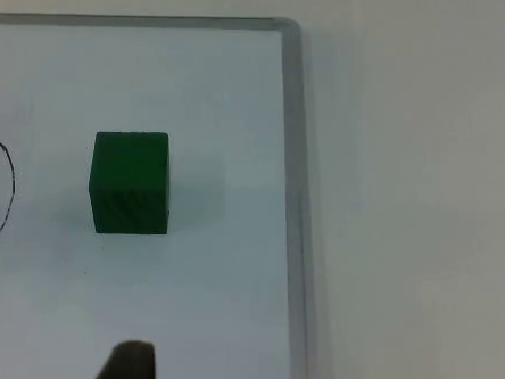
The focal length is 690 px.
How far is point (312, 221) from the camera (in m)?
0.478
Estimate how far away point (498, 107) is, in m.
0.544
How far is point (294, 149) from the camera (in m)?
0.520
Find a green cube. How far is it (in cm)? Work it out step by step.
Pixel: (131, 161)
Endpoints: (129, 132), (129, 232)
Apparent size = 232 − 132 = 100 px
Actual size ≈ 6.7 cm
Depth = focal length × actual size / apparent size = 690 × 6.7 / 100 = 46.2 cm
